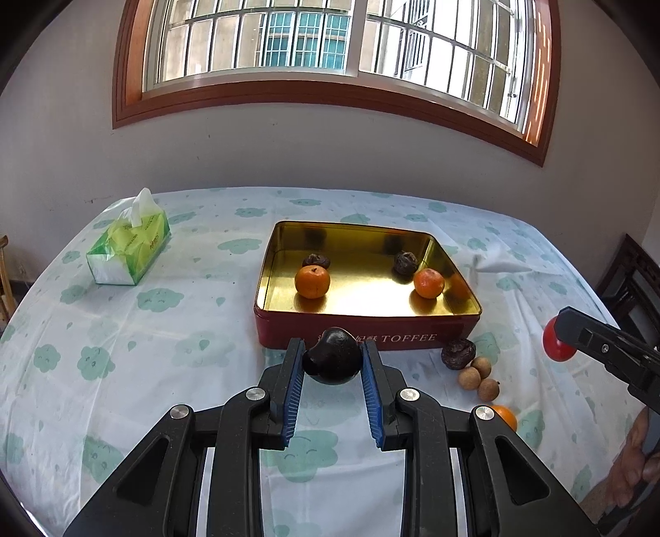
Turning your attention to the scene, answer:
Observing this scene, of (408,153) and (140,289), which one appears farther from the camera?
(408,153)

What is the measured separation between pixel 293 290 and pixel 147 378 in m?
0.20

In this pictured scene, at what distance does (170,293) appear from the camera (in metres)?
0.28

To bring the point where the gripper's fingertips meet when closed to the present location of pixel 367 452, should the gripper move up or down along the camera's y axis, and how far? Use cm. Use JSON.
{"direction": "down", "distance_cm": 10.2}

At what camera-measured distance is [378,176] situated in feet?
2.31

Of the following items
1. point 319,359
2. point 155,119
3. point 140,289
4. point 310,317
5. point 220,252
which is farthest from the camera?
point 155,119

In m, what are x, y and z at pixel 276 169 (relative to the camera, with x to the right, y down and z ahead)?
(-0.158, -0.315, 0.667)

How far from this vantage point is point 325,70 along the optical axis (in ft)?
1.90

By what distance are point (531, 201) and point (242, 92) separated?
3.619 feet

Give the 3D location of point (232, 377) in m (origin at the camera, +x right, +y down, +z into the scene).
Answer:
(-0.090, 0.089, 0.207)

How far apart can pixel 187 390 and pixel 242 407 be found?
16.2cm

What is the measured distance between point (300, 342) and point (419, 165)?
2.430ft

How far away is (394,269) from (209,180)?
2.013 feet

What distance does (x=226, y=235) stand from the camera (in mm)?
397

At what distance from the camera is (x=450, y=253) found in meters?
0.43

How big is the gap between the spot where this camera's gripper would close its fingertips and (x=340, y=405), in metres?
0.10

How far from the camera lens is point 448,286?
1.040ft

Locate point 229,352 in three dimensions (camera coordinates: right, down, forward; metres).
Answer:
(-0.099, 0.071, 0.227)

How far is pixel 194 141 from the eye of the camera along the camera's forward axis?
57.9cm

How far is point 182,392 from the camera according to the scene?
7.21 inches

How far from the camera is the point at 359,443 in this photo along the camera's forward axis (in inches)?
6.81

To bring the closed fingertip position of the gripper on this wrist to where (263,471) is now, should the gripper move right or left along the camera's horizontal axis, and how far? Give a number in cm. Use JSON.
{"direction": "left", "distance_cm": 5.1}

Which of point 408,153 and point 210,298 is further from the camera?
point 408,153

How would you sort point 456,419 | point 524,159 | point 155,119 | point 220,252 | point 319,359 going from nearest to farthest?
1. point 456,419
2. point 319,359
3. point 220,252
4. point 155,119
5. point 524,159

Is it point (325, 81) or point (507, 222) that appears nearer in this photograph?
point (325, 81)

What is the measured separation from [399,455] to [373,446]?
24mm

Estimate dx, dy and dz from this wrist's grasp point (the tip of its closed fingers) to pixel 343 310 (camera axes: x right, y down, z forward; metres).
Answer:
(0.015, 0.001, 0.160)
